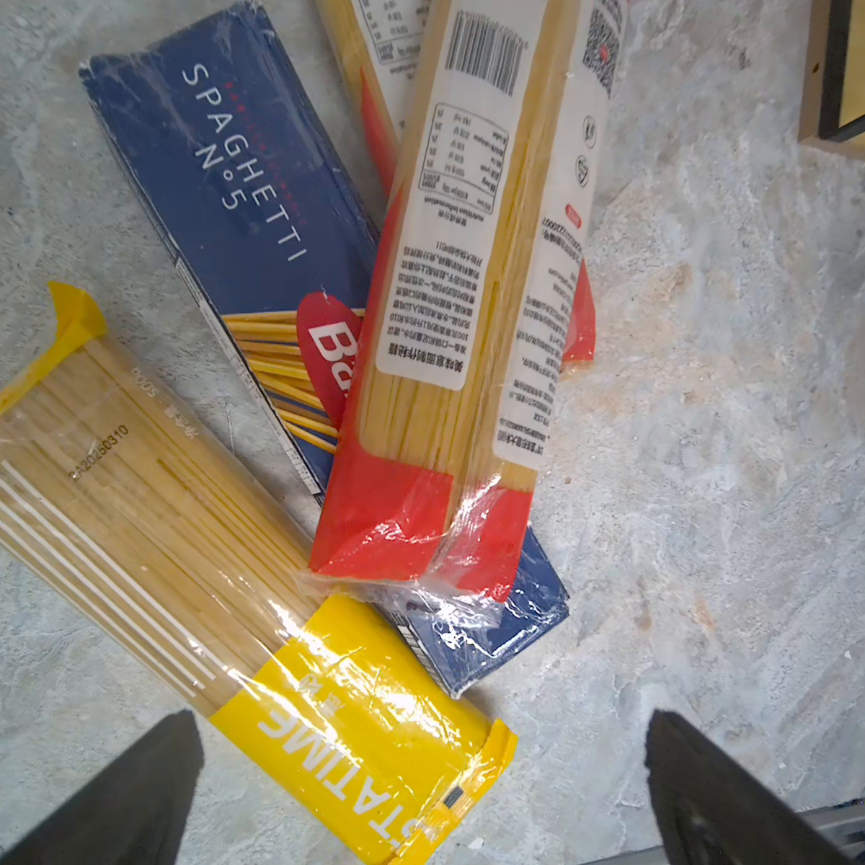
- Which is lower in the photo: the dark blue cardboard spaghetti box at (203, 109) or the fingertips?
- In the photo, the fingertips appear lower than the dark blue cardboard spaghetti box at (203, 109).
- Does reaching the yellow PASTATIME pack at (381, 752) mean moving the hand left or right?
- My answer: left.
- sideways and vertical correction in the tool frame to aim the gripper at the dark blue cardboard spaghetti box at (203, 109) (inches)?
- Move the gripper 3.2 inches left and 4.4 inches up.
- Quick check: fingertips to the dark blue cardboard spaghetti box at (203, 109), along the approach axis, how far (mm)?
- 144 millimeters from the fingertips.
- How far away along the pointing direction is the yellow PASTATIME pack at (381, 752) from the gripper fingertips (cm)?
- The yellow PASTATIME pack at (381, 752): 7.3 centimeters.
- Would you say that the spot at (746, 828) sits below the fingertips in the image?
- Yes.
